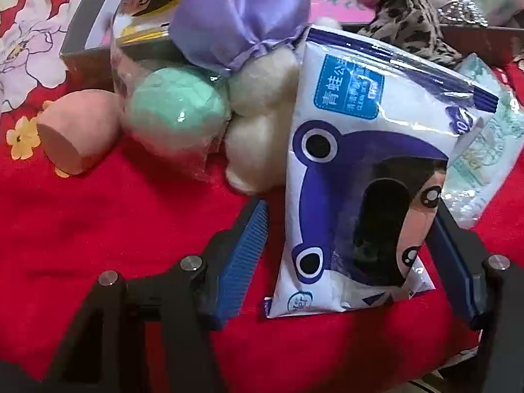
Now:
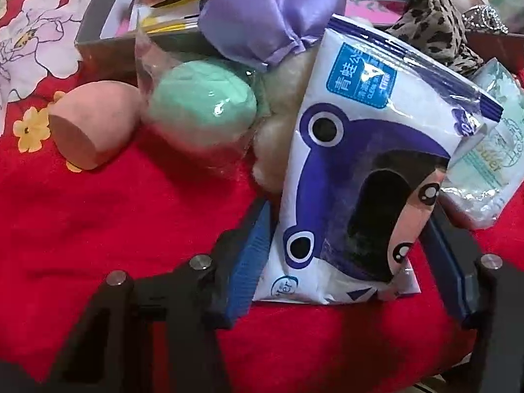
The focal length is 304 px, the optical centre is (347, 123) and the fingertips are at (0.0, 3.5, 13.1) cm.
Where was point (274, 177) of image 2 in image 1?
[248, 179]
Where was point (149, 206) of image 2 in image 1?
[132, 208]
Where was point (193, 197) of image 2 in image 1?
[172, 199]
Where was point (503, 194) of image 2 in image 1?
[483, 194]
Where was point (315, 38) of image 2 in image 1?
[277, 41]
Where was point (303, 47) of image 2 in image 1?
[264, 50]
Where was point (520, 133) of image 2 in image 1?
[501, 130]
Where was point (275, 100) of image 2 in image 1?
[239, 103]
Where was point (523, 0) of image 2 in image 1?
out of view
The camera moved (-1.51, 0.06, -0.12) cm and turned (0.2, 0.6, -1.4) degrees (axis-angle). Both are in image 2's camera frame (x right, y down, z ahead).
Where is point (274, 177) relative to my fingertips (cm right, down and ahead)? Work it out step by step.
Match in image 1: (248, 179)
Lens distortion: too large to triangulate
Depth ≈ 13.0 cm
Right of the camera = (x − centre x) × depth ÷ focal length = (274 − 347) × 13.0 ÷ 304 = -3.1 cm
Down from the camera = (y − centre y) × depth ÷ focal length = (177 − 123) × 13.0 ÷ 304 = 2.3 cm
Offset = (right, down, depth) − fingertips = (-3.1, 2.3, 13.0) − (0.0, 3.5, 13.1) = (-3.1, -1.2, -0.1) cm
Between the fingers? maybe
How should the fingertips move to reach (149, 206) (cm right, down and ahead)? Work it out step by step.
Match in image 1: (132, 208)
Lens distortion: too large to triangulate
Depth ≈ 11.5 cm
Right of the camera ≈ -9.1 cm
Down from the camera ≈ 3.8 cm
Offset = (right, down, depth) − fingertips = (-9.1, 3.8, 11.5) − (0.0, 3.5, 13.1) = (-9.1, 0.3, -1.6) cm
Between the fingers? no
